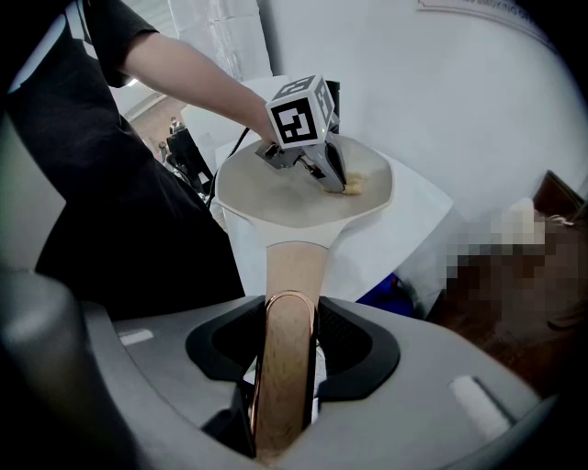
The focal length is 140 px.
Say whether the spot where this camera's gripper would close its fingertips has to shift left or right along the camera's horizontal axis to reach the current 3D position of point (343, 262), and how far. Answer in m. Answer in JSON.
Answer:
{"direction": "right", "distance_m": 0.068}

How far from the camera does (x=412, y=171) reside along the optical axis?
0.257 meters

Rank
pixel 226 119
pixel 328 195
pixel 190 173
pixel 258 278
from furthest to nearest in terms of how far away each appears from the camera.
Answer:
pixel 190 173
pixel 226 119
pixel 328 195
pixel 258 278

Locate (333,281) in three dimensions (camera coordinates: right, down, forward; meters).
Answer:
(0.047, 0.061, 0.157)

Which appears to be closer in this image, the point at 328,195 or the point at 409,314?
the point at 328,195

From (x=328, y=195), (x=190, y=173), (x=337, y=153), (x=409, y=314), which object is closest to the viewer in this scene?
(x=337, y=153)

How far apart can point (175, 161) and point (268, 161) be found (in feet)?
6.320

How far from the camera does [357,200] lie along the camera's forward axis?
248 millimetres

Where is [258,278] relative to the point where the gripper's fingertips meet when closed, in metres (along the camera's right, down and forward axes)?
(-0.040, 0.010, 0.066)

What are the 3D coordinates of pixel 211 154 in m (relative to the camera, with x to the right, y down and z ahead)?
(-0.393, -0.361, 0.553)

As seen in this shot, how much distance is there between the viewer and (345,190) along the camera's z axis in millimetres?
263

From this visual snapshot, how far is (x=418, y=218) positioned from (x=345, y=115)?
15.80 inches

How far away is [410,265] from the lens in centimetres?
39.6

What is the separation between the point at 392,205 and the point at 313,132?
17.4cm

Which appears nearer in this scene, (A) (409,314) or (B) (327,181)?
(B) (327,181)

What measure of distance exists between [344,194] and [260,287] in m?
0.235

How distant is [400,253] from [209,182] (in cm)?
201.8

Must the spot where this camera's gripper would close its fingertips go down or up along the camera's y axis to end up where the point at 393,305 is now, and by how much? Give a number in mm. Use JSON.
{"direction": "down", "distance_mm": 229}

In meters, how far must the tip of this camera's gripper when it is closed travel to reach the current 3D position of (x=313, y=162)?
0.183

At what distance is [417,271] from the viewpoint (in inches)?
14.60

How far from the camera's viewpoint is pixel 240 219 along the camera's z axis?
0.240m

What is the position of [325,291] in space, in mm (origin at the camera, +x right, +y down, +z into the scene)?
(36, 71, 152)

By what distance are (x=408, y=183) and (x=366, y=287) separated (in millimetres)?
244

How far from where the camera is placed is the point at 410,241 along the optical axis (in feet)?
0.539

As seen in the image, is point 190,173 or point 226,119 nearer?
point 226,119

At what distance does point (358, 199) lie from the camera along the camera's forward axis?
9.76 inches

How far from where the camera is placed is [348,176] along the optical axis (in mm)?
268
